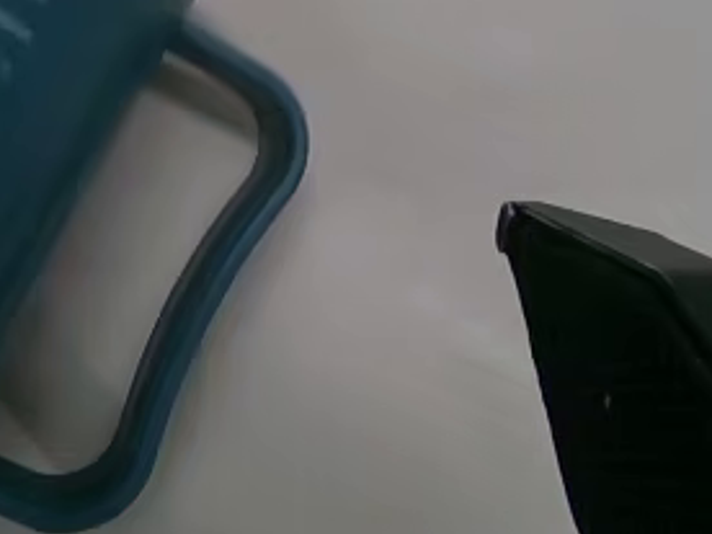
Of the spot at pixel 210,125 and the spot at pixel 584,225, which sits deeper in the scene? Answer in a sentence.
Of the spot at pixel 210,125 and the spot at pixel 584,225, the more remote from the camera is the spot at pixel 210,125.
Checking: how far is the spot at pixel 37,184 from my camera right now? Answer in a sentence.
The spot at pixel 37,184 is at a depth of 11.3 centimeters.
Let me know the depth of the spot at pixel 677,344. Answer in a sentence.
Looking through the camera, the spot at pixel 677,344 is about 7.5 centimeters away.
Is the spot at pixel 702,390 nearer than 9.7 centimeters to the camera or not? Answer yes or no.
yes
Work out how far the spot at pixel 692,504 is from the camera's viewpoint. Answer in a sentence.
Looking through the camera, the spot at pixel 692,504 is about 7.5 centimeters away.
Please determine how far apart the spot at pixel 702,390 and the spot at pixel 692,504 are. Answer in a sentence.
The spot at pixel 702,390 and the spot at pixel 692,504 are 0.8 centimeters apart.
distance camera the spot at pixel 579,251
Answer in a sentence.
The depth of the spot at pixel 579,251 is 9.0 centimeters.
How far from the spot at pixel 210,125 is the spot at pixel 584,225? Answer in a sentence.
In the real scene, the spot at pixel 584,225 and the spot at pixel 210,125 are separated by 7.1 centimeters, point to point.
